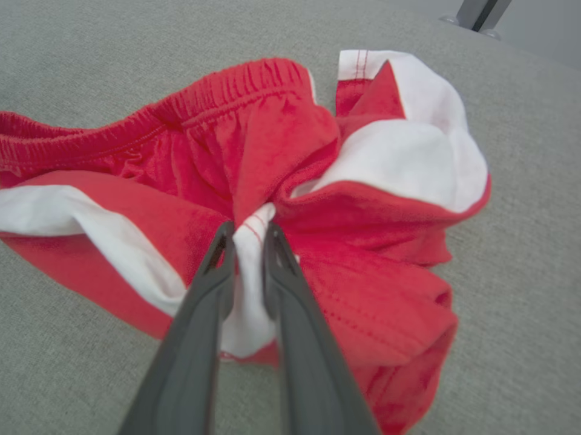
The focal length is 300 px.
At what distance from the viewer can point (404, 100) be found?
16.2 cm

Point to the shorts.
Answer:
[290, 182]

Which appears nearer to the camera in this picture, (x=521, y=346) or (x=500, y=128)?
(x=521, y=346)

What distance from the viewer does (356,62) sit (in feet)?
0.637

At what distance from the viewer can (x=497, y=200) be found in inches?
7.33

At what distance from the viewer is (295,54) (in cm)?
24.0

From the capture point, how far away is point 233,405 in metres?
0.130

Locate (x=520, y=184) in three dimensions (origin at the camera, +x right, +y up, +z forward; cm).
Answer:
(13.8, 2.0, 19.4)

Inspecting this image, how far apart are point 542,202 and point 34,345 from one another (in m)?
0.294

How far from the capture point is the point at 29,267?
148 millimetres

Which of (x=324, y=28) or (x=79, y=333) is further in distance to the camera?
(x=324, y=28)

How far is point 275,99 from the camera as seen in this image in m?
0.116

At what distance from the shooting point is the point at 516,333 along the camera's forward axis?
15.1 centimetres

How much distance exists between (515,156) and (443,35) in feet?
0.498

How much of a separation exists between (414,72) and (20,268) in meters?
0.246

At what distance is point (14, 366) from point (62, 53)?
0.245 metres

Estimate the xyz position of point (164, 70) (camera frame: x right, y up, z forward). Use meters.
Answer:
(-0.099, 0.116, 0.218)

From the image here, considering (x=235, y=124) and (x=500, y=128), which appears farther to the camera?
(x=500, y=128)
